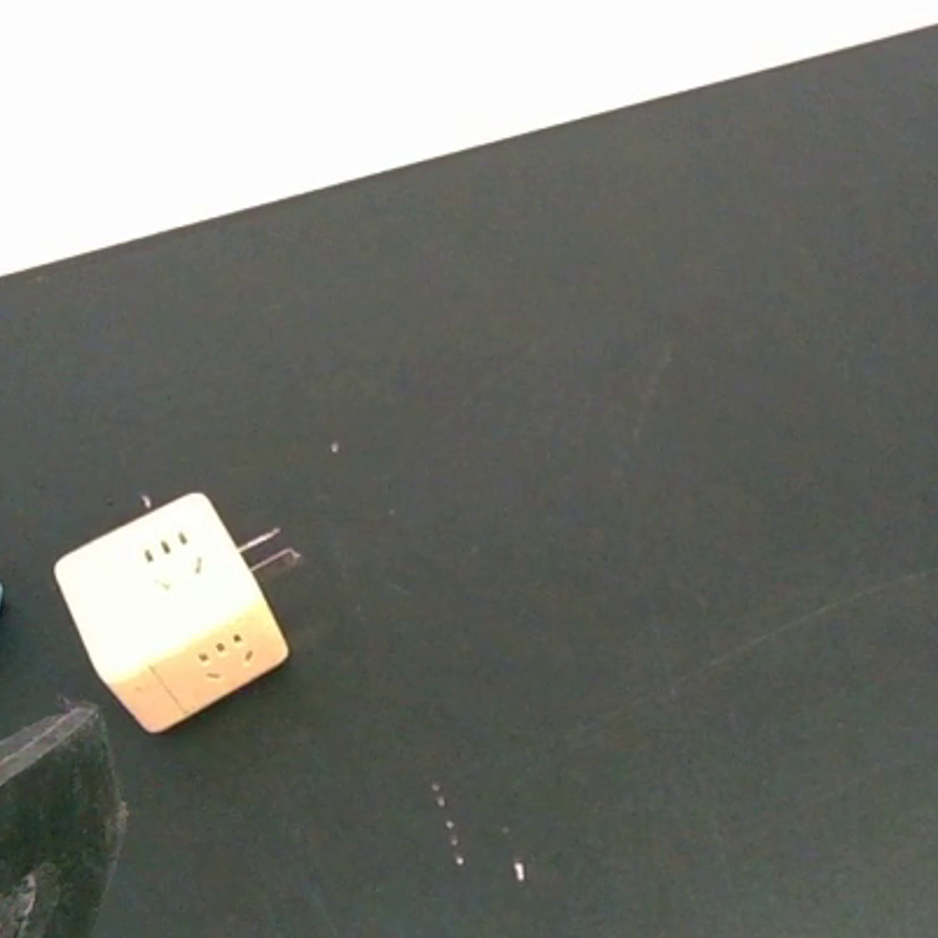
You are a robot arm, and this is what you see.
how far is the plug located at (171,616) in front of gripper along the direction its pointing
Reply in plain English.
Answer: Along the tool axis, the plug located at (171,616) sits beyond the tool tip by 18.1cm.
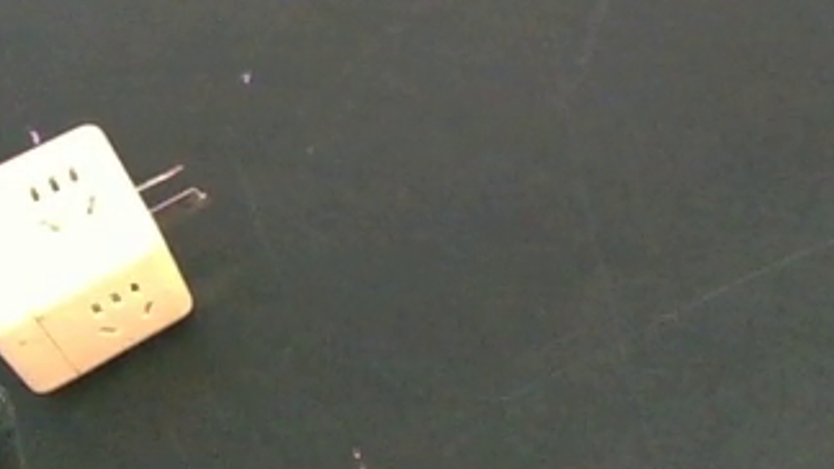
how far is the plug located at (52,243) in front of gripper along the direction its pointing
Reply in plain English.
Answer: Along the tool axis, the plug located at (52,243) sits beyond the tool tip by 18.4cm.
